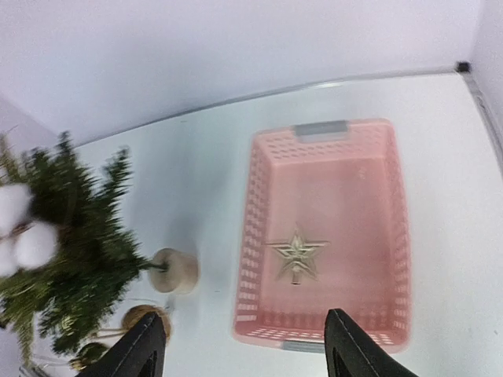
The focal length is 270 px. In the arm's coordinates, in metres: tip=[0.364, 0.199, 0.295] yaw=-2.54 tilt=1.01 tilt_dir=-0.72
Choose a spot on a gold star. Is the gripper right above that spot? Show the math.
Gold star: pixel (297, 251)
Spot straight below the gripper: (325, 319)
Gap right in the picture: about -0.032 m
Gap up in the picture: about 0.103 m
Picture right, in the arm's axes = (cos(yaw), sin(yaw)) = (cos(-2.54), sin(-2.54)) = (-0.824, -0.566)
Picture up, in the arm's axes = (-sin(yaw), cos(yaw)) = (0.566, -0.824)
Move = gap right * picture right + gap up * picture up = -0.032 * (-0.824, -0.566) + 0.103 * (0.566, -0.824) = (0.085, -0.067) m
Goal = tip + move = (0.364, 0.199) + (0.085, -0.067) = (0.449, 0.132) m
Length of the move = sqrt(0.085^2 + (-0.067)^2) = 0.108 m
Lined up (within 0.02 m)? 0.108 >= 0.02, so no
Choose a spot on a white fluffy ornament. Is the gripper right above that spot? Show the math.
White fluffy ornament: pixel (11, 220)
Spot straight below the gripper: (325, 319)
Gap right in the picture: about -0.198 m
Gap up in the picture: about 0.061 m
Picture right, in the arm's axes = (cos(yaw), sin(yaw)) = (cos(-2.54), sin(-2.54)) = (-0.824, -0.566)
Picture up, in the arm's axes = (-sin(yaw), cos(yaw)) = (0.566, -0.824)
Move = gap right * picture right + gap up * picture up = -0.198 * (-0.824, -0.566) + 0.061 * (0.566, -0.824) = (0.198, 0.062) m
Goal = tip + move = (0.364, 0.199) + (0.198, 0.062) = (0.562, 0.261) m
Length of the move = sqrt(0.198^2 + 0.062^2) = 0.207 m
Lined up (within 0.02 m)? 0.207 >= 0.02, so no
